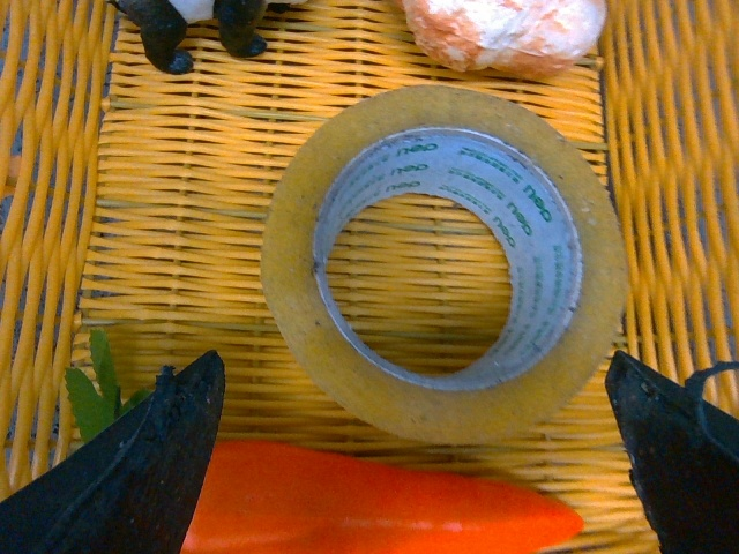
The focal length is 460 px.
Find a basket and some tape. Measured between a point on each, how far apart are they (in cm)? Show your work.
Basket: pixel (140, 172), depth ≈ 18.3 cm
Tape: pixel (468, 147), depth ≈ 15.1 cm
Offset in the image plane ≈ 12.4 cm
Depth offset = 18.3 − 15.1 = 3.2 cm
Distance = √(offset in the image plane² + depth offset²) = √(12.4² + 3.2²) = 12.8 cm
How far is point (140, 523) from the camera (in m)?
0.070
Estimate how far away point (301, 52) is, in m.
0.204
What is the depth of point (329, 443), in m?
0.168
